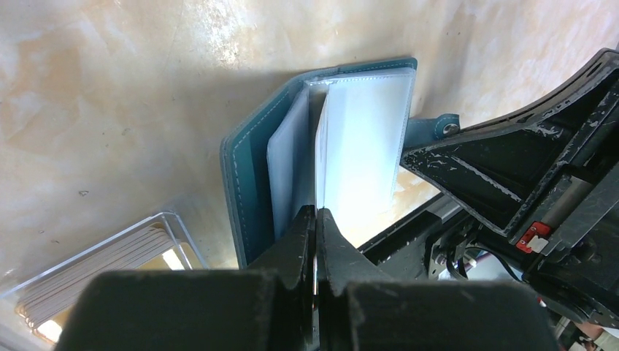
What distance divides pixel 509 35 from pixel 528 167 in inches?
5.22

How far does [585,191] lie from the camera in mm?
148

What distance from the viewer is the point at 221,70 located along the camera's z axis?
0.13 m

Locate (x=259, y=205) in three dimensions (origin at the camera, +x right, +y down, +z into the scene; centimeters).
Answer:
(-2.2, 1.2, 12.7)

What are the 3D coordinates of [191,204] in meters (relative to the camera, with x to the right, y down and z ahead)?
(-0.058, 0.014, 0.149)

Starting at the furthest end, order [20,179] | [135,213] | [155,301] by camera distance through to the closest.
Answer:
[135,213], [20,179], [155,301]

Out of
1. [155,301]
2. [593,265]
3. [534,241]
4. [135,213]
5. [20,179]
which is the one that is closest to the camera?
[155,301]

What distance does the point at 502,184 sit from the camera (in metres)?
0.18

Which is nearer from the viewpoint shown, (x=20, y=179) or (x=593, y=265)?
(x=20, y=179)

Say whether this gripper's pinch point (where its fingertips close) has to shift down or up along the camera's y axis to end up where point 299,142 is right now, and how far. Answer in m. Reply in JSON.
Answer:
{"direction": "up", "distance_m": 0.034}

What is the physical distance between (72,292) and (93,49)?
87 millimetres

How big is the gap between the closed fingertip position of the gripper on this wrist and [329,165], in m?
0.04

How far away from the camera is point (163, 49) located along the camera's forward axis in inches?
4.47

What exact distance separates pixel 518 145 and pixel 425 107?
69 millimetres

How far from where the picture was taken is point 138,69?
112mm

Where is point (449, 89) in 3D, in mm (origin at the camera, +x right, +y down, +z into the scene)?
(98, -62, 228)

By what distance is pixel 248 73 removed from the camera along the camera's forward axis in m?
0.14

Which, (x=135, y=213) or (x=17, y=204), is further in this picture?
(x=135, y=213)

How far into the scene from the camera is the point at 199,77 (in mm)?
125

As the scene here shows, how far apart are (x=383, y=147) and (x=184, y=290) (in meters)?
0.17

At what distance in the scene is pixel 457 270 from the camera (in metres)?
0.38

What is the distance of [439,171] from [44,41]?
0.20m

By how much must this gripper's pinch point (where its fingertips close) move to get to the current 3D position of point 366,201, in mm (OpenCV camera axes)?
(35, -2, 64)

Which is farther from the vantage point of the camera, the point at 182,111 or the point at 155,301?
the point at 182,111

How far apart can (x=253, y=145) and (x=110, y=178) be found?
2.29 inches

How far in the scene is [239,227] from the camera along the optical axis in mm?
119

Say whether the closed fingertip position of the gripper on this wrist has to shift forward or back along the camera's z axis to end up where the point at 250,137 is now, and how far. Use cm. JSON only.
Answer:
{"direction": "back", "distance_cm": 2.9}
